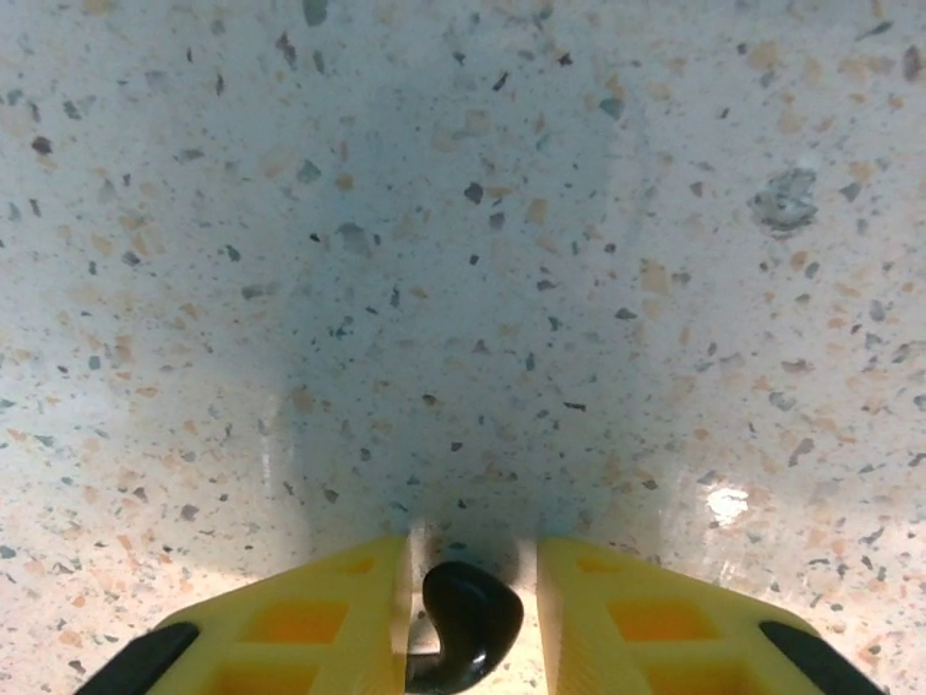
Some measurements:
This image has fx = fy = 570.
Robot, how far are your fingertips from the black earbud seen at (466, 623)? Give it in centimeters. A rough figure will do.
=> 1 centimetre
